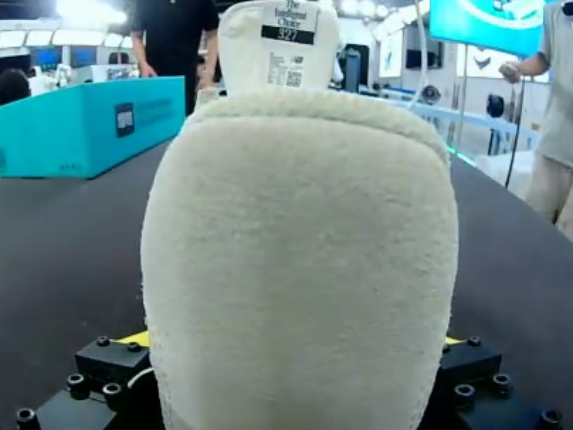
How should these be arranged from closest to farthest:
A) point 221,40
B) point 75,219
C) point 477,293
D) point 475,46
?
1. point 221,40
2. point 477,293
3. point 75,219
4. point 475,46

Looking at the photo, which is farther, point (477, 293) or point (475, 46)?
point (475, 46)

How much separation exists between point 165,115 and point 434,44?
504.3 cm

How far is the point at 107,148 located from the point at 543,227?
2.058 ft

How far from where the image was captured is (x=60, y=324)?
137mm

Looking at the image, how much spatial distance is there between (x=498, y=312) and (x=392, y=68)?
605.2 cm

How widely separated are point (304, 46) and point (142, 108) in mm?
442

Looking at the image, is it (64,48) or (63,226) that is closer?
(63,226)

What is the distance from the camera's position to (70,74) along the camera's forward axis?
4271 mm

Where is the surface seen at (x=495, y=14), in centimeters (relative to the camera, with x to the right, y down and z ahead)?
(101.3, -96.7, 94.2)

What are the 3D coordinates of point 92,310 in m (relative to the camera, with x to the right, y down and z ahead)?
(-0.122, 0.060, 0.154)

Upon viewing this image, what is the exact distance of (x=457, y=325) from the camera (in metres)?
0.154

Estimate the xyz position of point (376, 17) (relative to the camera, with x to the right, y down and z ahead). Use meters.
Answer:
(1.795, -3.948, 4.885)

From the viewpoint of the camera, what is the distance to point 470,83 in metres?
3.332

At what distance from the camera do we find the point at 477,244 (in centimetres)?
24.3

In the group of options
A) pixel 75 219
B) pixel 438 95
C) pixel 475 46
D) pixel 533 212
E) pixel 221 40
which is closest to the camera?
pixel 221 40

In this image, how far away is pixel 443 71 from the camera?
394.9 centimetres

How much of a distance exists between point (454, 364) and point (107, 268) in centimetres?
22.1

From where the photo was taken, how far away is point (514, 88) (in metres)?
2.502

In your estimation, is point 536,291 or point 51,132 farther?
point 51,132

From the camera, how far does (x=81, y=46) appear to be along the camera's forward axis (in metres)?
4.351

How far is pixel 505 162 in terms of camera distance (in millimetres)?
1564

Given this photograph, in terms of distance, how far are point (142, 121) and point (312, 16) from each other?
44.9 centimetres
